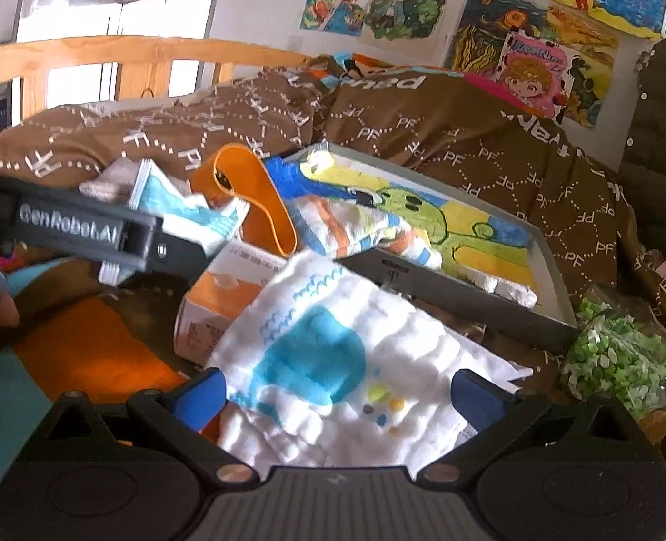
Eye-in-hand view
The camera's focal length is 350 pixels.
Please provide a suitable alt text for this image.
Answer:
A black gripper reaches toward a white cloth with a blue animal design, surrounded by assorted items on patterned brown bedding.
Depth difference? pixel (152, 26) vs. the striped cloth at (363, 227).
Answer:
108.5 cm
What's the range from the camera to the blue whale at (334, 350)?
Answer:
16.0 cm
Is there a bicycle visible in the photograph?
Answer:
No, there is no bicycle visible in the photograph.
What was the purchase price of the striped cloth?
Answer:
The purchase price of the striped cloth cannot be determined from the photograph.
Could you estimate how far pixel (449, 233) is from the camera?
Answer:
43.7 cm
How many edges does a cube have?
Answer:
Twelve edges.
